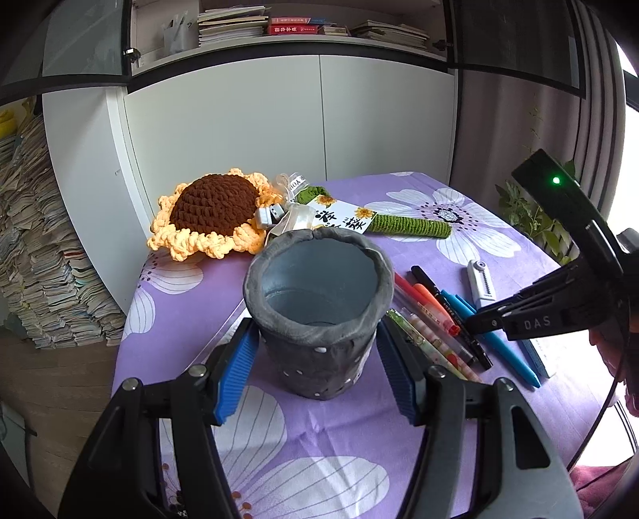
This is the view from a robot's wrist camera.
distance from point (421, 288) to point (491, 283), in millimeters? 86 millimeters
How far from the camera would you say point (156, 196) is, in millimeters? 543 millimeters
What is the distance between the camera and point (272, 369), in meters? 0.175 meters
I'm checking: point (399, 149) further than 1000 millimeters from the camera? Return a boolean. False
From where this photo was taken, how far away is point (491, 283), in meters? 0.216 meters
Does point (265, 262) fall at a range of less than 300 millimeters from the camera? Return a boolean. True
